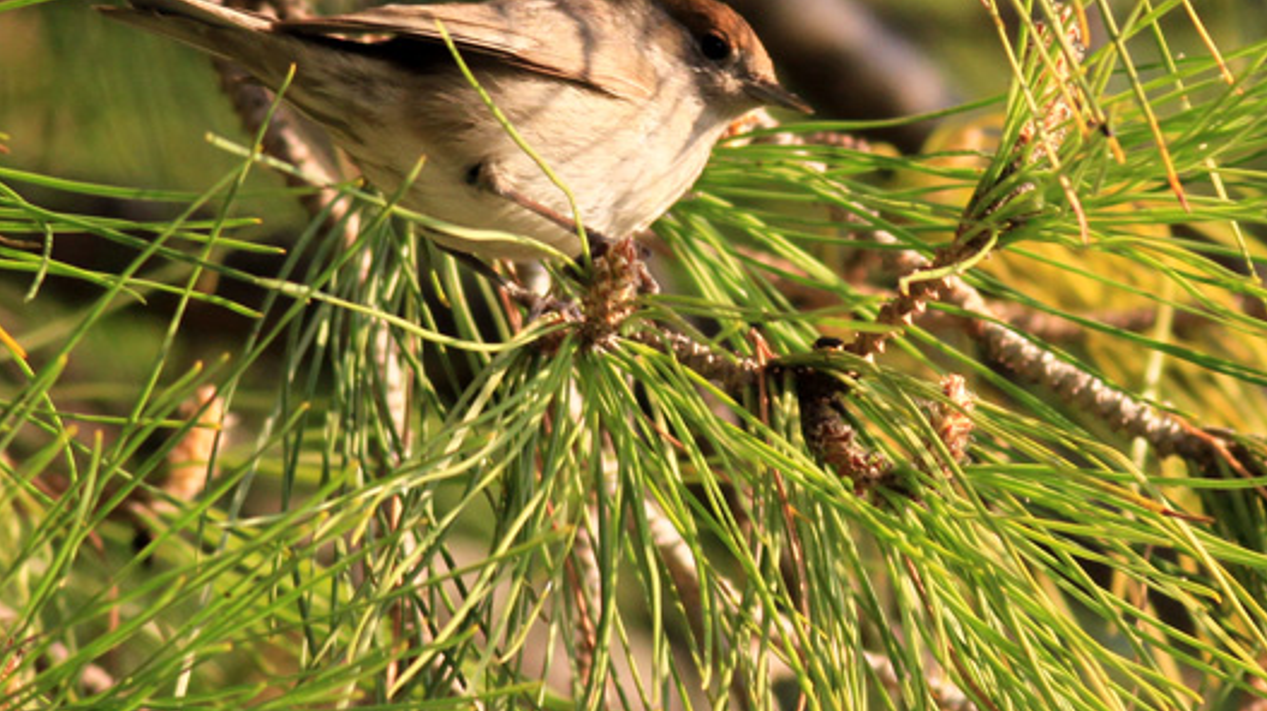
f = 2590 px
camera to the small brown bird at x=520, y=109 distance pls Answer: Approximately 0.484 m
